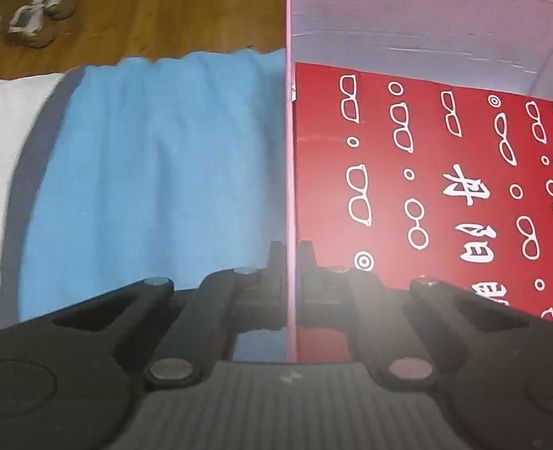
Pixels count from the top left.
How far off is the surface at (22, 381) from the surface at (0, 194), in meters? about 0.263m
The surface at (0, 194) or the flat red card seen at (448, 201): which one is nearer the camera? the flat red card seen at (448, 201)
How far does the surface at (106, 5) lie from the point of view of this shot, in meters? about 0.979m
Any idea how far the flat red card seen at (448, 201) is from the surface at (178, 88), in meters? about 0.218m
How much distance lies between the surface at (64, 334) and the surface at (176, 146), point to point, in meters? about 0.224m
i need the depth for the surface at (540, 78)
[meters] about 0.244m
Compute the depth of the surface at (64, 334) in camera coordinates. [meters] about 0.069m
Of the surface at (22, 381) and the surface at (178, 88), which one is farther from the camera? the surface at (178, 88)
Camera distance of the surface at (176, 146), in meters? about 0.277m
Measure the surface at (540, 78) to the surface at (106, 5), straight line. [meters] about 1.132m
